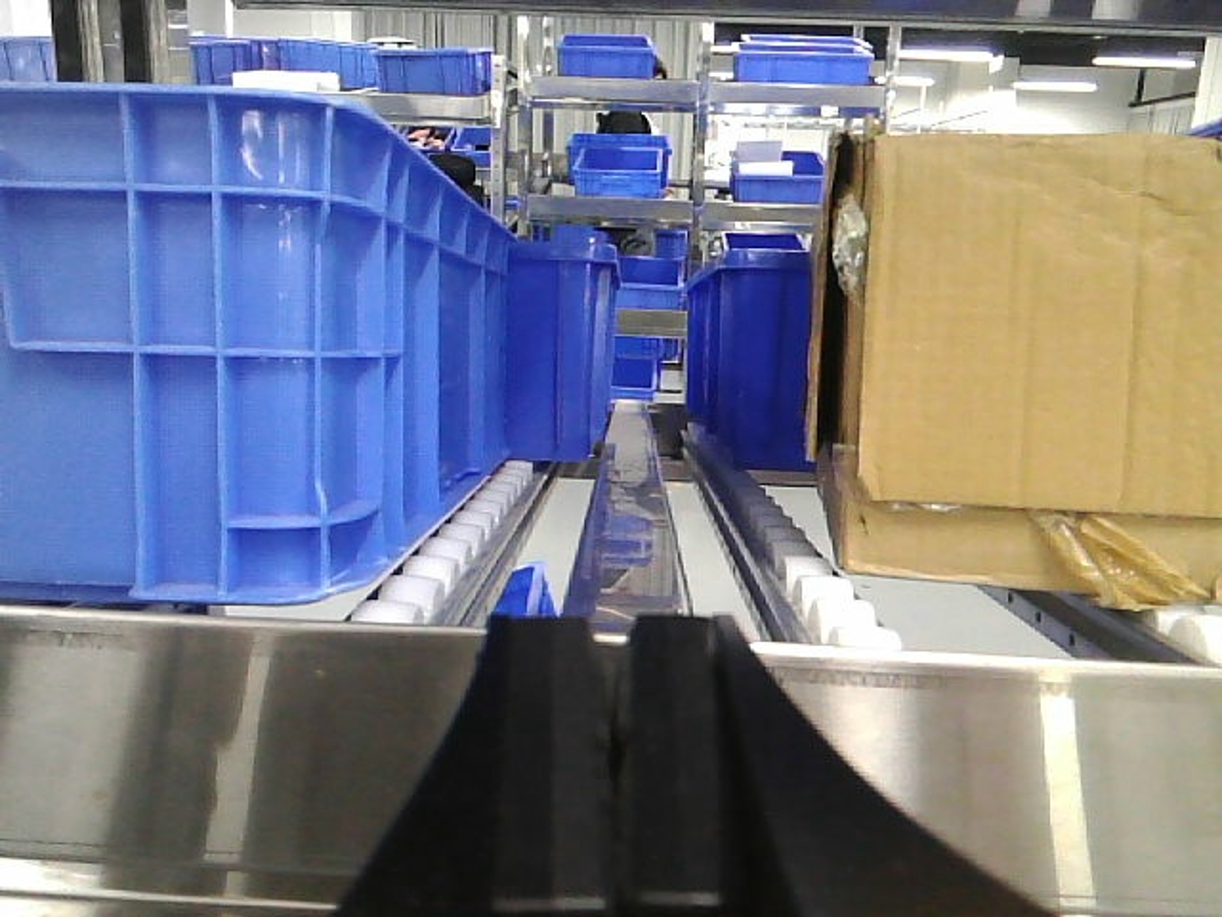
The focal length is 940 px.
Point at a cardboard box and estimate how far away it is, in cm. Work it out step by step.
Pixel: (1032, 365)
Opposite edges: (1014, 586), (1017, 135)
Span in pixels = sqrt((1017 - 1014)^2 + (586 - 135)^2) = 451 px
True span ≈ 19.3 cm
Depth = focal length * true span / span in pixels = 940 * 19.3 / 451 = 40.2 cm
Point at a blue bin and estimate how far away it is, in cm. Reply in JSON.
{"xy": [251, 325], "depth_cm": 30.2}
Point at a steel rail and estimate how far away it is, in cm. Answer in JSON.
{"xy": [993, 767], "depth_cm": 24.4}
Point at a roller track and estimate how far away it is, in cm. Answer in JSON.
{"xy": [802, 575], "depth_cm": 42.3}
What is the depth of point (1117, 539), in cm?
40.2
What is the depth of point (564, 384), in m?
0.74
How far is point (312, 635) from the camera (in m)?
0.24
